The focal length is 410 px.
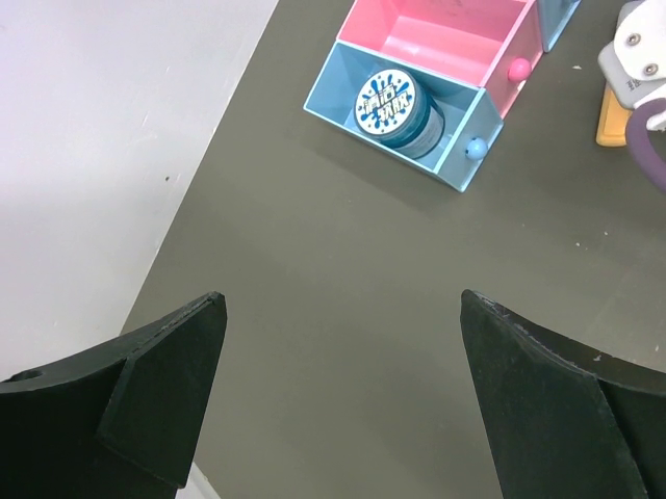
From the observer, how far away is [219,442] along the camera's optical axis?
50.2 centimetres

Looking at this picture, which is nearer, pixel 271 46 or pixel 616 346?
pixel 616 346

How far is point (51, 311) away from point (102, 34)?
35.3 cm

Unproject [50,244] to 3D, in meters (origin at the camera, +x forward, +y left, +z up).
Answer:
(0.493, 0.353, 0.007)

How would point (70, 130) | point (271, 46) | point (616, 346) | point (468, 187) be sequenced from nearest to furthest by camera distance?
point (616, 346)
point (468, 187)
point (70, 130)
point (271, 46)

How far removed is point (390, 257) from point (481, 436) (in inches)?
7.16

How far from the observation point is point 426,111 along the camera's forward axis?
0.36m

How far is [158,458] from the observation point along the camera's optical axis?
0.10 m

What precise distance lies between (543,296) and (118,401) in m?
0.34

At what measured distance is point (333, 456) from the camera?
1.373 feet

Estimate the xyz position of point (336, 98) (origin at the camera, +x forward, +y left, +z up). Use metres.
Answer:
(0.429, 0.002, 0.161)

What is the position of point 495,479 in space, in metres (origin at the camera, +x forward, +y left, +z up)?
(0.339, -0.133, -0.194)

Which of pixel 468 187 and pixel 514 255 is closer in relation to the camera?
pixel 514 255

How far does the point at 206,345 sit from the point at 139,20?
46.4cm

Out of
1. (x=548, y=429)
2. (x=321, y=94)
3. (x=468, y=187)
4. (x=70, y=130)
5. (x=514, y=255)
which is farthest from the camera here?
(x=70, y=130)

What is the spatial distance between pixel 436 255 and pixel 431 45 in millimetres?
220

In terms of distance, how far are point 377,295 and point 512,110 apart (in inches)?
8.59

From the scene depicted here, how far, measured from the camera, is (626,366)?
0.08 metres

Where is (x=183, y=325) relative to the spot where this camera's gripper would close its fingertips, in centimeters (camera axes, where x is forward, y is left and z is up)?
(-3.7, 4.4, -0.2)

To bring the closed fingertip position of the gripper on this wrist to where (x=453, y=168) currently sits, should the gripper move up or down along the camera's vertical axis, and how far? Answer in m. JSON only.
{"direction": "up", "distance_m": 0.088}

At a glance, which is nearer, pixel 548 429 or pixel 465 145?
pixel 548 429

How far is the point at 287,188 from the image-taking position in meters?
0.50

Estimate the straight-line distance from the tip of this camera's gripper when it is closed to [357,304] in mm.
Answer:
282

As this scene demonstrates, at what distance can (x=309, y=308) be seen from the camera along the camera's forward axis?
45.9 centimetres

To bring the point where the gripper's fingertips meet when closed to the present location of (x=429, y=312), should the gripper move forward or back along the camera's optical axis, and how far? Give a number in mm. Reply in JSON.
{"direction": "forward", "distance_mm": 239}

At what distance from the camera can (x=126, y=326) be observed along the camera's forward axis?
62.8 cm

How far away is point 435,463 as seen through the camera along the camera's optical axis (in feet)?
1.20
